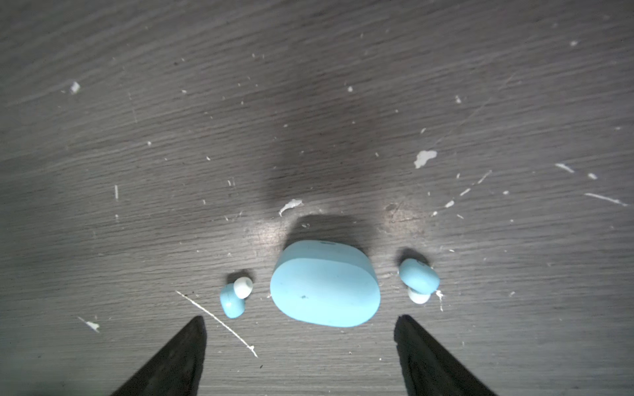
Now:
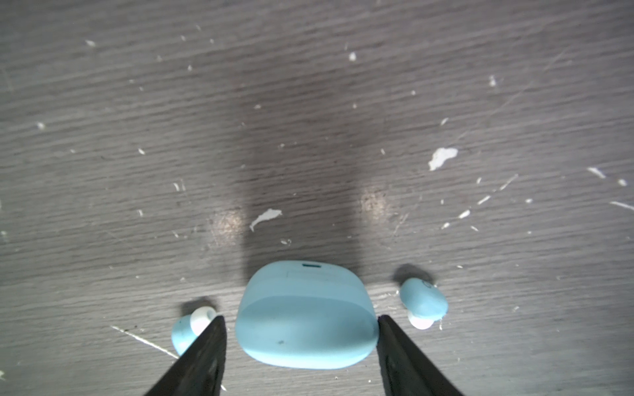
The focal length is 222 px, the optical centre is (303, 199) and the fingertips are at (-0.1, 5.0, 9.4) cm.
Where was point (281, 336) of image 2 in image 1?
[304, 291]
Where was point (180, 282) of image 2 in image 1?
[227, 256]
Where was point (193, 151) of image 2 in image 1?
[241, 157]
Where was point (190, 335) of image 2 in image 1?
[234, 298]
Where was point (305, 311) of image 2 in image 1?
[322, 273]
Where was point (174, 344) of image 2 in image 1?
[223, 306]
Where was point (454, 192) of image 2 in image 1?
[438, 185]
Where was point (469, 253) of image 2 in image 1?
[458, 238]
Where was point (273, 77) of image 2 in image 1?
[296, 106]
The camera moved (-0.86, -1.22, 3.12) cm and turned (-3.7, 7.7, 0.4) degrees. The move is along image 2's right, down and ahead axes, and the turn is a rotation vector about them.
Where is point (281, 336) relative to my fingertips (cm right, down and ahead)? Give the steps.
Match in image 1: (304, 291)
Lens distortion: small
With the camera's turn undone = (304, 291) rotated by (3.7, -7.7, -0.4) degrees = (275, 275)
Parallax in y = 275 - 336 = -61 px
Pixels from centre = 275 - 199 = 76 px
Depth = (focal length * move down - pixels from centre * move ahead) / parallax = (222 * (-1.22) - 76 * 3.12) / (-61) = (-270.84 - 237.12) / (-61) = -507.96 / (-61) = 8.3 cm
Right of the camera: about -0.8 cm
Down from the camera: about 4.8 cm
From the fingertips = (right, down, depth) - fingertips = (-0.8, 4.8, 8.3) - (-0.1, 5.0, 9.4) = (-0.7, -0.2, -1.1) cm
Between the fingers? yes
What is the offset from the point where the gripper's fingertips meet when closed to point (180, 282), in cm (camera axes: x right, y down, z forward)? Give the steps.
Match in image 1: (227, 256)
Lens distortion: small
With the camera's turn undone = (227, 256) rotated by (3.7, -7.7, -0.4) degrees = (194, 244)
Parallax in y = 244 - 282 = -38 px
Pixels from centre = 244 - 199 = 45 px
Depth = (focal length * move down - pixels from centre * move ahead) / parallax = (222 * (-1.22) - 45 * 3.12) / (-38) = (-270.84 - 140.4) / (-38) = -411.24 / (-38) = 10.8 cm
Right of the camera: about -6.0 cm
Down from the camera: about 3.8 cm
From the fingertips = (right, down, depth) - fingertips = (-6.0, 3.8, 10.8) - (-0.1, 5.0, 9.4) = (-5.9, -1.2, 1.4) cm
Between the fingers? no
